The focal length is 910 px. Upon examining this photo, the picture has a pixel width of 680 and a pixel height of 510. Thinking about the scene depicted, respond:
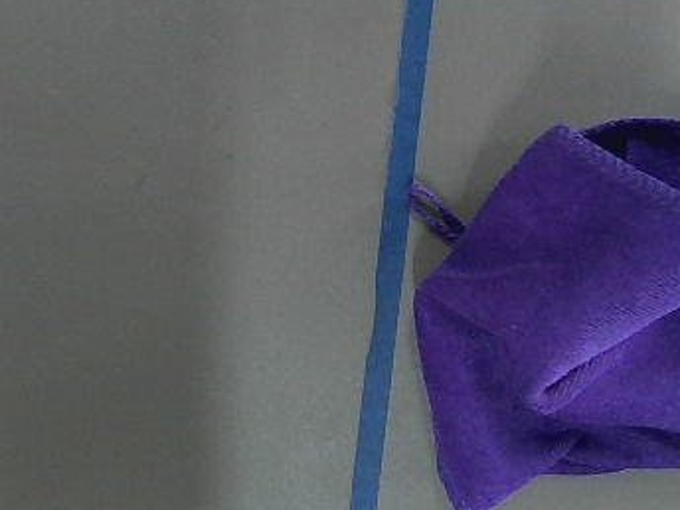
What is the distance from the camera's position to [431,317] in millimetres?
314

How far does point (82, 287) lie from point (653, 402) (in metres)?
0.203

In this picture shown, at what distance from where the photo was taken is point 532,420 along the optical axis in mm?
318

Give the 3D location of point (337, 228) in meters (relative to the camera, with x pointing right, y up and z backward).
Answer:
(-0.001, 0.010, -0.333)

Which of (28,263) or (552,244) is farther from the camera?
(28,263)

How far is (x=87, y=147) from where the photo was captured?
329 mm

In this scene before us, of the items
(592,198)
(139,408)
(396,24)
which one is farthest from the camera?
(139,408)

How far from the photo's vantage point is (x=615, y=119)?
1.074 ft

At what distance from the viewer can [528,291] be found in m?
0.286

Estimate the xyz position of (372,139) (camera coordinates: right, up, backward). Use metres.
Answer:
(0.012, 0.042, -0.328)

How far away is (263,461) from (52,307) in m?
0.097

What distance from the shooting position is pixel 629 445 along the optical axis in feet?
1.072

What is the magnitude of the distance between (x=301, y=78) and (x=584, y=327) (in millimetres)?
132

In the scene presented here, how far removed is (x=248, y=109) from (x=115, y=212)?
61 mm

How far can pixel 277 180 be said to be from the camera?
0.331 metres

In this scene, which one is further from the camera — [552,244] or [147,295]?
[147,295]

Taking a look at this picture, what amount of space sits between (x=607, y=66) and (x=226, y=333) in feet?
0.555

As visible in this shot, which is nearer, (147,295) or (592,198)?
(592,198)

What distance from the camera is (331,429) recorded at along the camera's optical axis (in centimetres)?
34.6

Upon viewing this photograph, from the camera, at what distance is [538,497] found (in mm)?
350

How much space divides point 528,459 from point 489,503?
22mm

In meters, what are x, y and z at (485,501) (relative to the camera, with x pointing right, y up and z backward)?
(0.051, -0.087, -0.330)

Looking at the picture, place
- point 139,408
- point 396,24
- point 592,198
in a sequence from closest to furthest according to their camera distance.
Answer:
point 592,198, point 396,24, point 139,408
